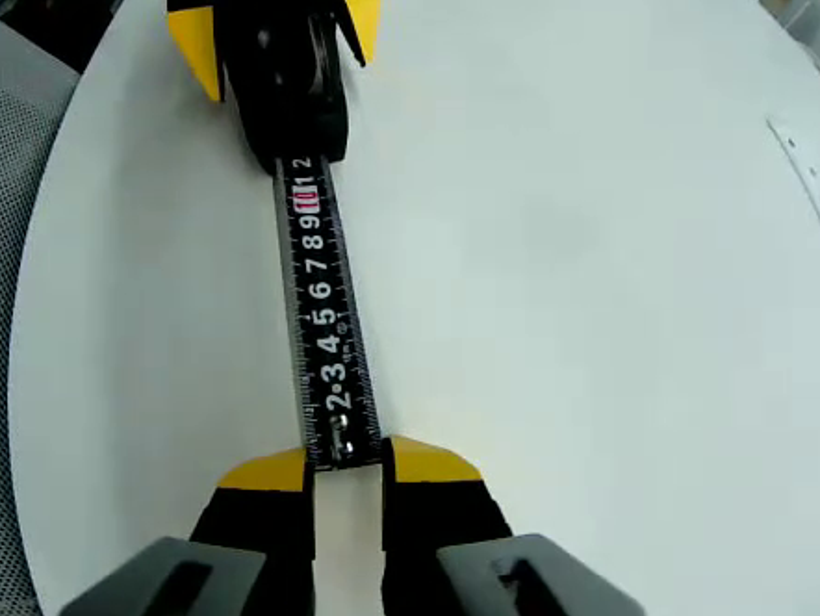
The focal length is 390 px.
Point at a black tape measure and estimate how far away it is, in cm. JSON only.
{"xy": [340, 425], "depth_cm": 11.4}
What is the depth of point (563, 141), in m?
0.173
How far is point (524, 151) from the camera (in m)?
0.172
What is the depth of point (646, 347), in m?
0.129
